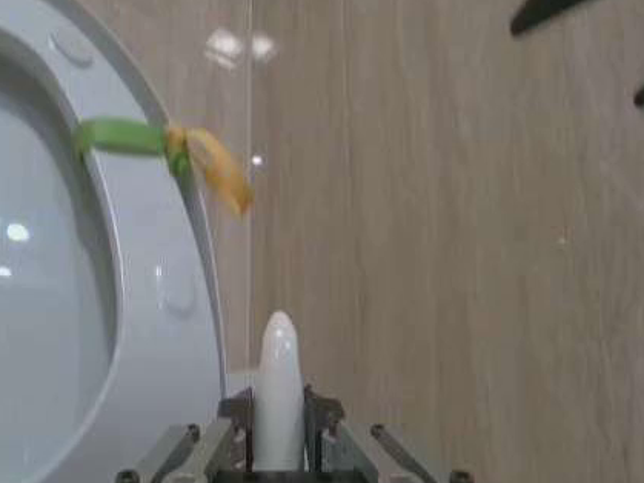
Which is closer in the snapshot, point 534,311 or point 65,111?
point 65,111

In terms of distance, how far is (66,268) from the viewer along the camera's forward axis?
16.08 inches

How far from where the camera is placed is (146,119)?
0.472 m

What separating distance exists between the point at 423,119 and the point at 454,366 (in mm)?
249

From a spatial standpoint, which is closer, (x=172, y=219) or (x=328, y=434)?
(x=328, y=434)

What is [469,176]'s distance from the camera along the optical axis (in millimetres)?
624

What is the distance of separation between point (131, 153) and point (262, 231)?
487mm

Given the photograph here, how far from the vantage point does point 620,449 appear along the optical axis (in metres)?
0.469

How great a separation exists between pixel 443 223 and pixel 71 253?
1.416 feet

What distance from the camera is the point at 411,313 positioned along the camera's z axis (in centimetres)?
65.5

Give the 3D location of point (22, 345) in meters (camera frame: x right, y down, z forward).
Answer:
(-0.237, 0.061, 0.365)

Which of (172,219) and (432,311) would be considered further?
(432,311)

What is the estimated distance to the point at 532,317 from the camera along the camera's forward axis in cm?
54.3

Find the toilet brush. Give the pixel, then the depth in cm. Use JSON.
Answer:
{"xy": [277, 403], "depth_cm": 18.7}

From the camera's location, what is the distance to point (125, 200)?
1.350 ft

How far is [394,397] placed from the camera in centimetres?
65.1

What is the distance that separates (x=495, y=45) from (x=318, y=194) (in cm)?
31.3

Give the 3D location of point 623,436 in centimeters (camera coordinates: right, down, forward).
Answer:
(26.2, 12.9, 46.9)
